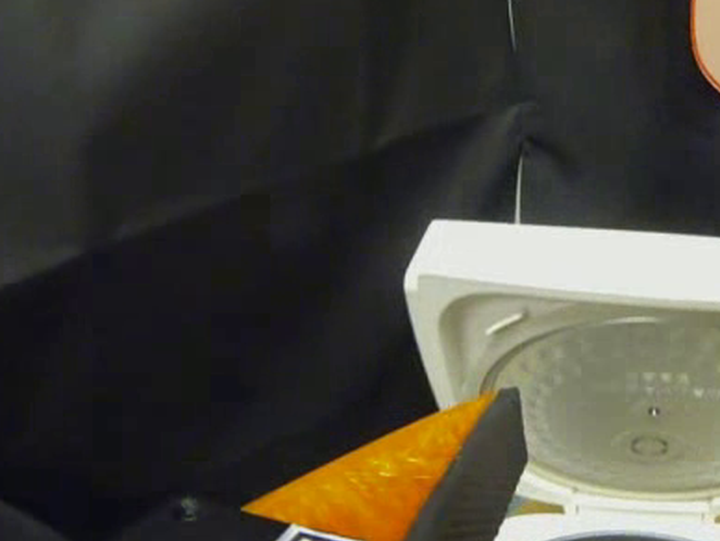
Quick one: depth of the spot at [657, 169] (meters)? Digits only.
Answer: 0.724
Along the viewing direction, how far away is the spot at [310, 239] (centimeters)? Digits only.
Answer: 74.6
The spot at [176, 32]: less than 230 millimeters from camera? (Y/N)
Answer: N.
